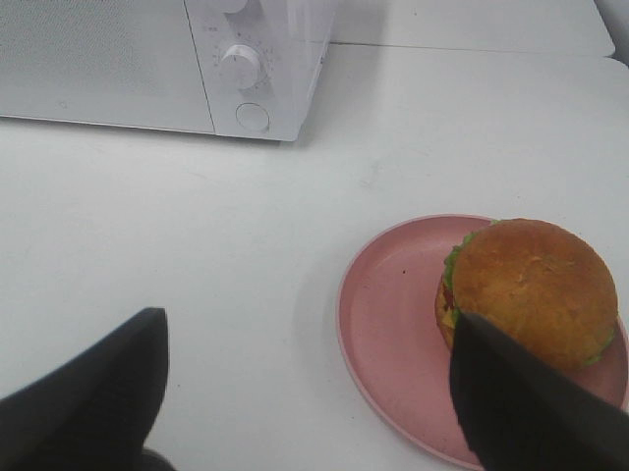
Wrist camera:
Operator: With image x growing to the right, if the target is the burger and the gripper is at the round button near (252, 117), is the error (target x minus gripper x) negative or positive?
Robot: Positive.
Operator: If I exchange the positions of the round button near (252, 117) and the burger, which way does the round button near (252, 117) travel in this photo, left or right?
Robot: Right.
Operator: If the burger and the round button near (252, 117) were towed in a line straight toward the camera, would the round button near (252, 117) be in front?
Robot: No.
